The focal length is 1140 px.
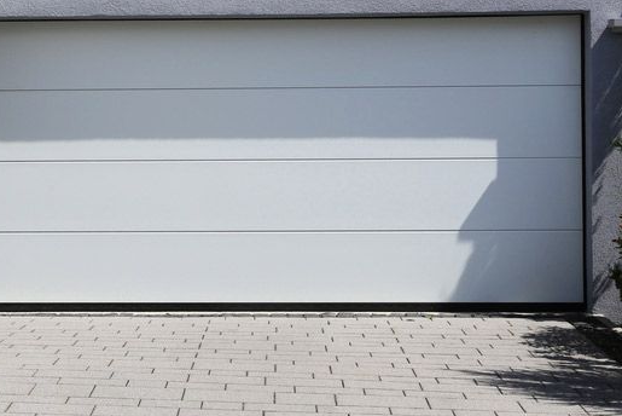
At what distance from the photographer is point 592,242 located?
9.02 metres

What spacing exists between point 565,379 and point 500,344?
1.07m

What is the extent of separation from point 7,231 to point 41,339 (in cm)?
148

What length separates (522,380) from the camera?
22.1 ft

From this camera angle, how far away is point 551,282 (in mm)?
9171

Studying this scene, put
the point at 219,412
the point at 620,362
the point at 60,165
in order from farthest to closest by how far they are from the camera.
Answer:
the point at 60,165, the point at 620,362, the point at 219,412

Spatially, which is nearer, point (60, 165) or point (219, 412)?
point (219, 412)

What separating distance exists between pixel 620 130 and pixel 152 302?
3.88m

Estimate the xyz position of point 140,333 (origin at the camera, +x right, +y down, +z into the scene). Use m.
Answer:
(-1.21, 0.89, 8.10)

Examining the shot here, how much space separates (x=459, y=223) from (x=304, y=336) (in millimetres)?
1785

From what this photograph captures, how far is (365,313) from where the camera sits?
905 cm

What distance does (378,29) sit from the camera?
9049mm

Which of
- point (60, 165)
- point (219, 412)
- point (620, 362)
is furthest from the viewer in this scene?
point (60, 165)

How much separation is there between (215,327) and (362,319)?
3.77 feet

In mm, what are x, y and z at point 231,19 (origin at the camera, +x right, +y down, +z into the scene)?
(-629, -1487, 8971)

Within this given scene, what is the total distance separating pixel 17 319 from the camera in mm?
8596

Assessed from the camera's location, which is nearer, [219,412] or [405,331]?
[219,412]

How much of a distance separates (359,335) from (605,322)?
199 centimetres

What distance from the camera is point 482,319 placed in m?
8.84

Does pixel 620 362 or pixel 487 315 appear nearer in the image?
pixel 620 362

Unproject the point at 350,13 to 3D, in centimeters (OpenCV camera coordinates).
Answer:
(31, -151, 887)

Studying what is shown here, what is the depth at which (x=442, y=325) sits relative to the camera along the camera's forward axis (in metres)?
8.54

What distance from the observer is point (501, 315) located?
29.7 ft
